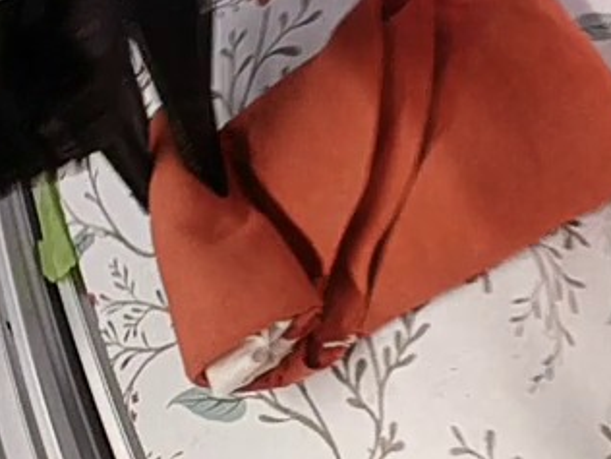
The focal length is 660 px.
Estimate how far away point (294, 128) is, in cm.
20.6
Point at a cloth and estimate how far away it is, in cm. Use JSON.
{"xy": [459, 122], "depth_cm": 18.7}
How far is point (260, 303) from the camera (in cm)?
17.6
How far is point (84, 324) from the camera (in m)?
0.280
